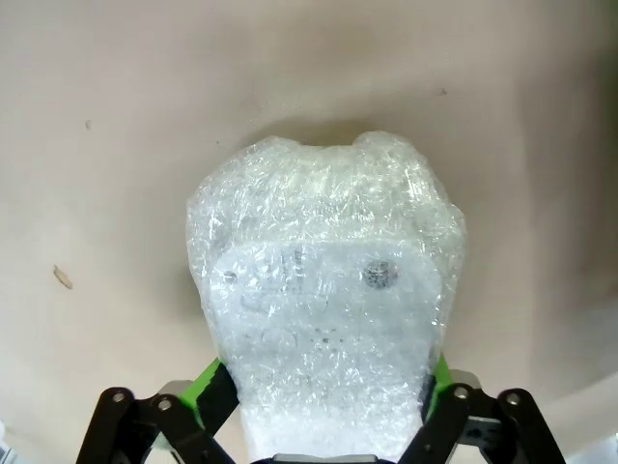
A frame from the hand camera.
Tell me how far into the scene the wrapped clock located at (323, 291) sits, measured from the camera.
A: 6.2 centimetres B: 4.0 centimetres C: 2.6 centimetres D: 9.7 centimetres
D

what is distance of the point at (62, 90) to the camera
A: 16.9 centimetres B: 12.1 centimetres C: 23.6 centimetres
B

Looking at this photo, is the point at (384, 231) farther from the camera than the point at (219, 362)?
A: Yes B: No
B

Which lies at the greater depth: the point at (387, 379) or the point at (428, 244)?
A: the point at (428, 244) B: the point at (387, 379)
B

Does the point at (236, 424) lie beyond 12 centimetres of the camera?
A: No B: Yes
B

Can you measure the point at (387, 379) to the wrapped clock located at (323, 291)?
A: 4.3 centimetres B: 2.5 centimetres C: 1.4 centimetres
A

